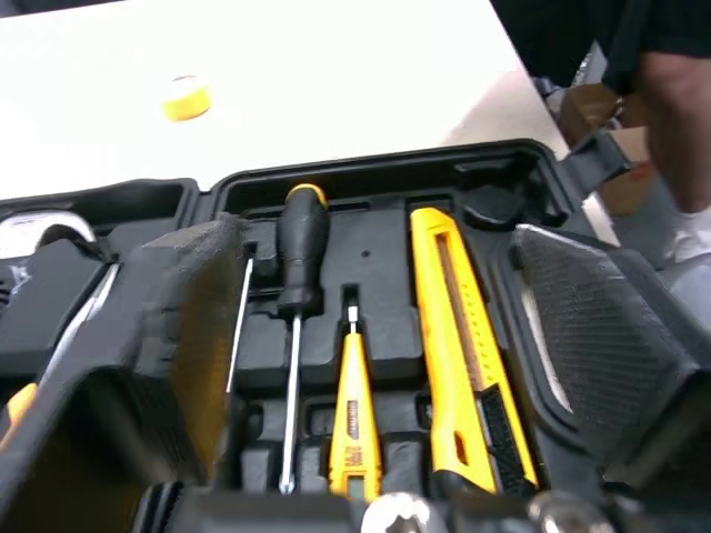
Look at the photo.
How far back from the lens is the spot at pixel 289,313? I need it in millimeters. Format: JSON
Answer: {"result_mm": 192}
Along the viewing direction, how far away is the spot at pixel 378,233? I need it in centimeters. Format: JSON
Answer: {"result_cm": 21.9}
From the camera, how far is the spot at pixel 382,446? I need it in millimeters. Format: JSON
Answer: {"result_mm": 153}
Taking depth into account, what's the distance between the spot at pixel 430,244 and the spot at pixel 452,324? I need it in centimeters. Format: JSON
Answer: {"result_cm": 4.3}
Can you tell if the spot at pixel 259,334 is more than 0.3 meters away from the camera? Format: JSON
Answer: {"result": false}
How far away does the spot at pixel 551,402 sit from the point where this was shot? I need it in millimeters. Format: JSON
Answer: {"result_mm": 149}
